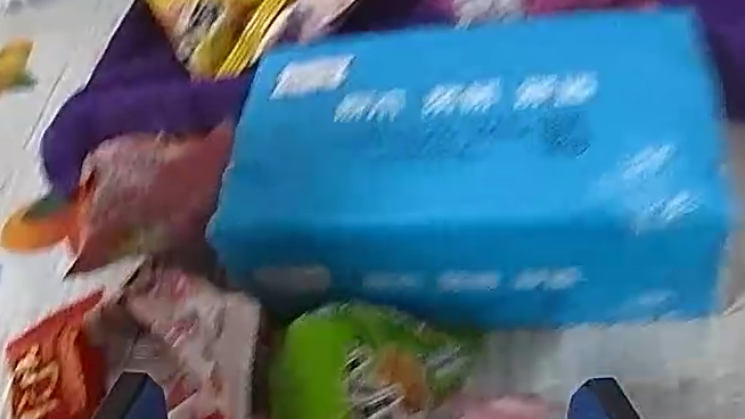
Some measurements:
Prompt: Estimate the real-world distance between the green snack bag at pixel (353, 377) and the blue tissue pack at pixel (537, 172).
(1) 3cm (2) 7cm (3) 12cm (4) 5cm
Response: (2) 7cm

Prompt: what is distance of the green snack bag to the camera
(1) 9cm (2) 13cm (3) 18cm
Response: (3) 18cm

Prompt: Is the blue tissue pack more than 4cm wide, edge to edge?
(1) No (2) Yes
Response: (2) Yes

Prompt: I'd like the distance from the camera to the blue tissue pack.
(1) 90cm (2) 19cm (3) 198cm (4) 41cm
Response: (2) 19cm

